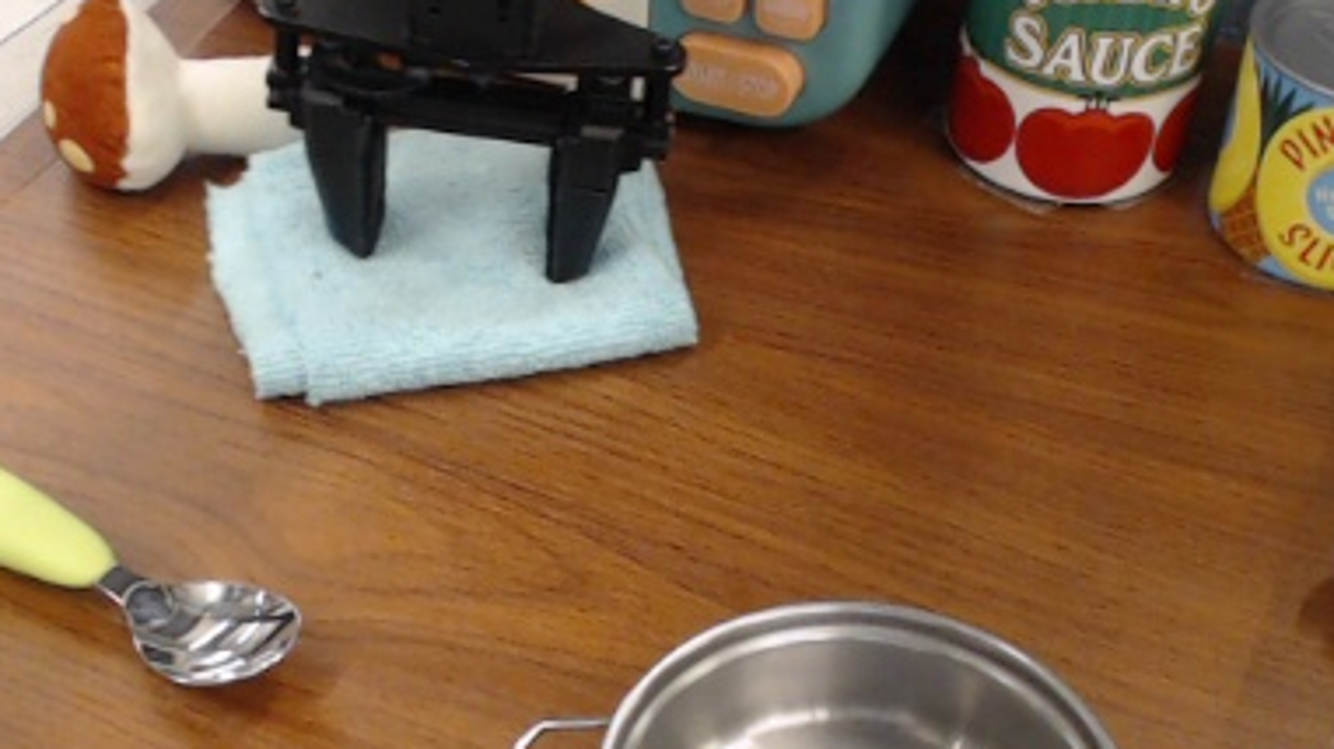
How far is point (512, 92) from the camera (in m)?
0.533
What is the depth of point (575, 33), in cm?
52.1
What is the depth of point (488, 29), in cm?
50.7
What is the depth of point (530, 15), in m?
0.505
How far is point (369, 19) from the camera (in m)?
0.518
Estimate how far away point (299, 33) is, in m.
0.524
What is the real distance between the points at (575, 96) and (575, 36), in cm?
1.8
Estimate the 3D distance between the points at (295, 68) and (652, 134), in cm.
9.1
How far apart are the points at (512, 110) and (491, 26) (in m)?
0.029
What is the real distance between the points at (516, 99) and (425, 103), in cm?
2.3
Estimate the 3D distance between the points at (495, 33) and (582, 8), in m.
0.032
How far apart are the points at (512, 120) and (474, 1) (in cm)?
3.8
